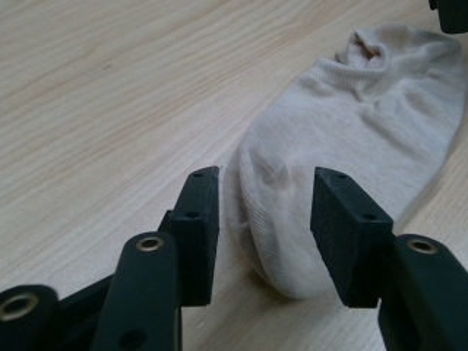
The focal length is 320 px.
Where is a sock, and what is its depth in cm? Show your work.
Location: (363, 120)
Endpoints: (288, 87), (407, 206)
Apparent size = √((407 − 288)² + (206 − 87)²) = 168 px
Physical size ≈ 8.9 cm
Depth = focal length × physical size ÷ apparent size = 320 × 8.9 ÷ 168 = 17.0 cm
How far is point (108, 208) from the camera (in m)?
0.147
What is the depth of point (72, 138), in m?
0.168
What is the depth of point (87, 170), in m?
0.157
